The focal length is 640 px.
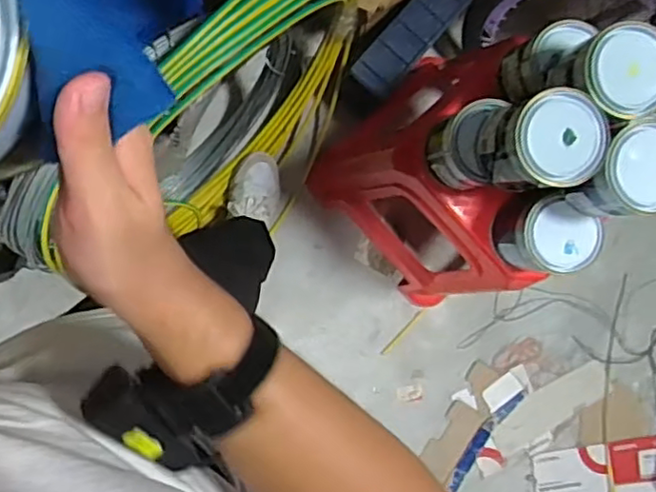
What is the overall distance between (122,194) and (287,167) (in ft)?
3.456

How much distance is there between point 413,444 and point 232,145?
29.87 inches

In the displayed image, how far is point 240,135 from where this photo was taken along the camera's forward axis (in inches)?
48.49

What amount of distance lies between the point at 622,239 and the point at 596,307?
0.163 meters

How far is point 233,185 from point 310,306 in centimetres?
30.1

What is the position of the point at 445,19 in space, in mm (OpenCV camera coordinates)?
(203, -394, 1117)

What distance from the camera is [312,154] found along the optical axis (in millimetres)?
1298

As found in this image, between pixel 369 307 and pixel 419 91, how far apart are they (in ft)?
1.554

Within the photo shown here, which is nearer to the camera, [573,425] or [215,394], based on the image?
[215,394]

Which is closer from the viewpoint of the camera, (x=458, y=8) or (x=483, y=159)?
(x=483, y=159)

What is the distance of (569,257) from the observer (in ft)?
2.649

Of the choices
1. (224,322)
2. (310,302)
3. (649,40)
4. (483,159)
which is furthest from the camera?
(310,302)

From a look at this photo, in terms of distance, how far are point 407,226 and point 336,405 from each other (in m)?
1.048

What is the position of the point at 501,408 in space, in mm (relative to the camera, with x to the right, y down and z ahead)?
(370, 348, 1388)

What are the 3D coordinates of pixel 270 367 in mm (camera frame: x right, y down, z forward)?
(-30, 64, 337)

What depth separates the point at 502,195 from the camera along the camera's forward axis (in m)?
0.877

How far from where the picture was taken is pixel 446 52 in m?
1.248

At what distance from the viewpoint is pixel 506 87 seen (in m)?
0.841

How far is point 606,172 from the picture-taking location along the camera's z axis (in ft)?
2.295

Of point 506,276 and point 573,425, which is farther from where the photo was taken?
point 573,425

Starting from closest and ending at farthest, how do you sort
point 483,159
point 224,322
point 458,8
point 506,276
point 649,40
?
point 224,322, point 649,40, point 483,159, point 506,276, point 458,8

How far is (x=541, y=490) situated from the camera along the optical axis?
1392 mm

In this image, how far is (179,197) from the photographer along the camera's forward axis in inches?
49.57
